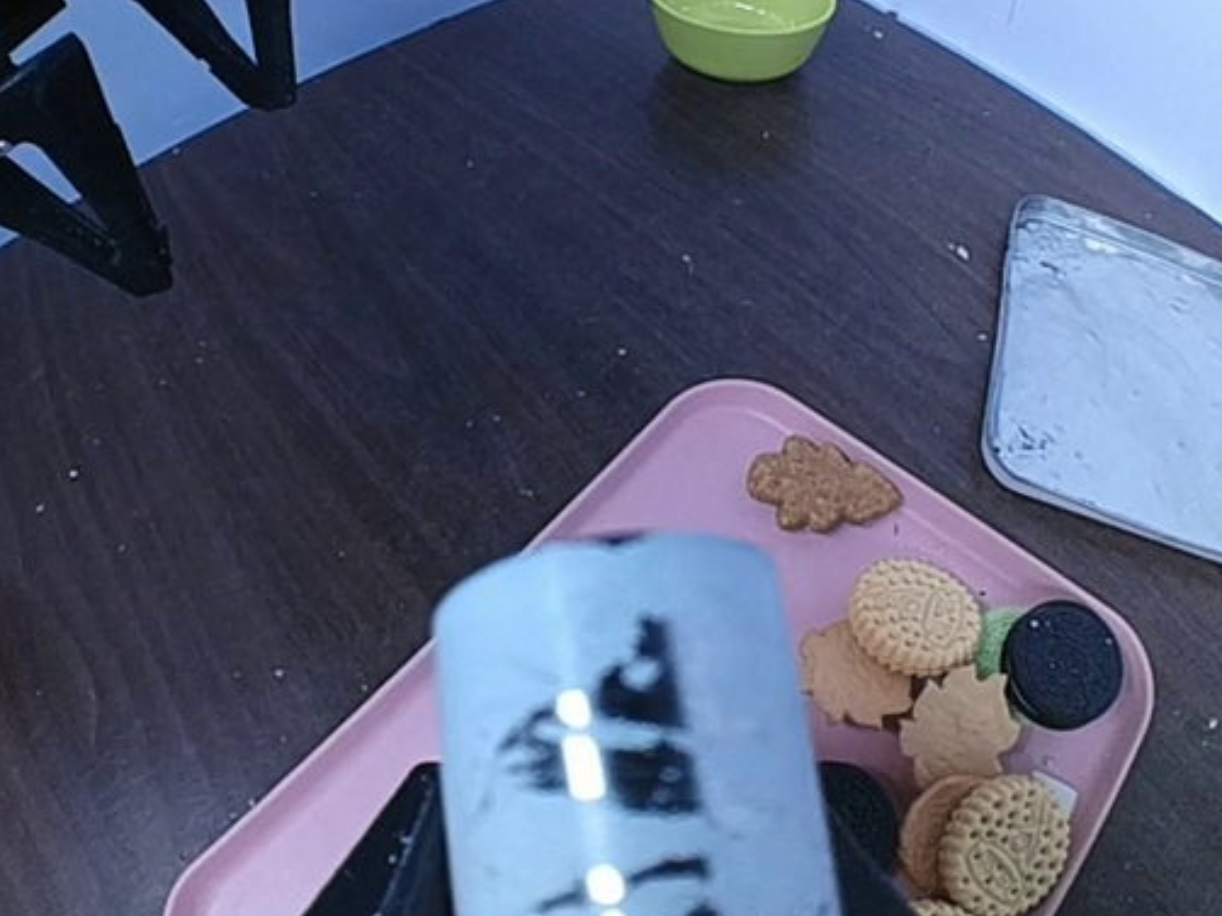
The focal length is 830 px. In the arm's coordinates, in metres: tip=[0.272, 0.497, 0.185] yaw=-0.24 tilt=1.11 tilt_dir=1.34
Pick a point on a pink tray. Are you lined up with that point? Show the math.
Pink tray: at (258, 875)
Where the gripper would land if lowered vertically: (606, 799)
Error right in the image ≈ -0.115 m
Error up in the image ≈ -0.005 m
Image right, in the arm's axes = (cos(yaw), sin(yaw)) = (cos(-0.24), sin(-0.24)) = (0.971, -0.238)
Image up, in the arm's axes = (-sin(yaw), cos(yaw)) = (0.238, 0.971)
Move = error right × image right + error up × image up = -0.115 × (0.971, -0.238) + (-0.005) × (0.238, 0.971) = (-0.113, 0.023) m
Target = tip + move = (0.272, 0.497) + (-0.113, 0.023) = (0.159, 0.520) m
Length of the move = √((-0.113)² + 0.023²) = 0.115 m
Lined up (within 0.02 m)? 0.115 ≥ 0.02, so no
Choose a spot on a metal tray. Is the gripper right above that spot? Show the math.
Metal tray: at (1155, 406)
Where the gripper would land if lowered vertically: (606, 799)
Error right in the image ≈ 0.255 m
Error up in the image ≈ 0.173 m
Image right, in the arm's axes = (cos(yaw), sin(yaw)) = (cos(-0.24), sin(-0.24)) = (0.971, -0.238)
Image up, in the arm's axes = (-sin(yaw), cos(yaw)) = (0.238, 0.971)
Move = error right × image right + error up × image up = 0.255 × (0.971, -0.238) + 0.173 × (0.238, 0.971) = (0.289, 0.107) m
Target = tip + move = (0.272, 0.497) + (0.289, 0.107) = (0.561, 0.604) m
Length of the move = √(0.289² + 0.107²) = 0.308 m
Lined up (within 0.02 m)? 0.308 ≥ 0.02, so no
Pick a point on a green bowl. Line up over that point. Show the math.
Green bowl: at (766, 35)
Where the gripper would land if lowered vertically: (606, 799)
Error right in the image ≈ 0.091 m
Error up in the image ≈ 0.386 m
Image right, in the arm's axes = (cos(yaw), sin(yaw)) = (cos(-0.24), sin(-0.24)) = (0.971, -0.238)
Image up, in the arm's axes = (-sin(yaw), cos(yaw)) = (0.238, 0.971)
Move = error right × image right + error up × image up = 0.091 × (0.971, -0.238) + 0.386 × (0.238, 0.971) = (0.180, 0.353) m
Target = tip + move = (0.272, 0.497) + (0.180, 0.353) = (0.452, 0.850) m
Length of the move = √(0.180² + 0.353²) = 0.396 m
Lined up before the move (within 0.02 m)? 0.396 ≥ 0.02, so no
